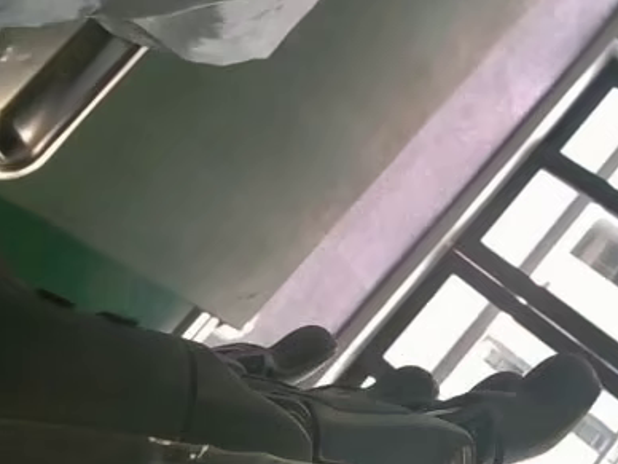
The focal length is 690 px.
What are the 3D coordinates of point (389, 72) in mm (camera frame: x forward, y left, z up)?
(633, -76, 149)

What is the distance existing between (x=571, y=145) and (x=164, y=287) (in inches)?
94.73

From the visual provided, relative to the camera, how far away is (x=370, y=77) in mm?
621

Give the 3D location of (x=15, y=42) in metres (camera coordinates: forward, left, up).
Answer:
(0.307, 0.122, 0.080)

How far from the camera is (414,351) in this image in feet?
8.393

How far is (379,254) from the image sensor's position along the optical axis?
2318 mm

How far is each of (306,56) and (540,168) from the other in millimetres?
2316

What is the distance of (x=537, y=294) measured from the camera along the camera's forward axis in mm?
2478

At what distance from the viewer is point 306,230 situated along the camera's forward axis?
27.42 inches

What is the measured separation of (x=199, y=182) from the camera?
554 mm

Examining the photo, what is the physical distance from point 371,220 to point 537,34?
864 millimetres

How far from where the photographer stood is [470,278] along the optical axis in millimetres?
2598

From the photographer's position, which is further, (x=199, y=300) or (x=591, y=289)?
(x=591, y=289)

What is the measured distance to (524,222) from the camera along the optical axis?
2.602 m

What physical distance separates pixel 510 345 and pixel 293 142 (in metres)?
2.049

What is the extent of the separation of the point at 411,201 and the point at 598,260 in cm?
78.6

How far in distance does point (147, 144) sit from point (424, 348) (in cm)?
218.3

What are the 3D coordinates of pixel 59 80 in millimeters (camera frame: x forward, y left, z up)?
(326, 111, 69)

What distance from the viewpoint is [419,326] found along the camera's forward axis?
8.449ft

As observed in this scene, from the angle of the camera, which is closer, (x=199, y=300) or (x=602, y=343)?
(x=199, y=300)
